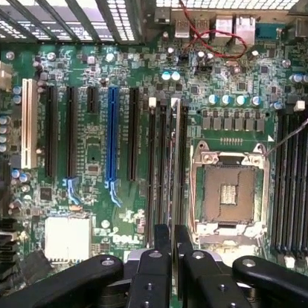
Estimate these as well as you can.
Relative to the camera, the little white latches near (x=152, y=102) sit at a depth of 10.6 inches.
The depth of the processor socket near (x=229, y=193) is 11.4 inches.
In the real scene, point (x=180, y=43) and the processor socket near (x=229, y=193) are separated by 6.0 inches, point to point.
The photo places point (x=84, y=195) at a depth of 11.6 inches.
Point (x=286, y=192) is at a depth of 11.3 inches.
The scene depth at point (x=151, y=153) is 11.3 inches.
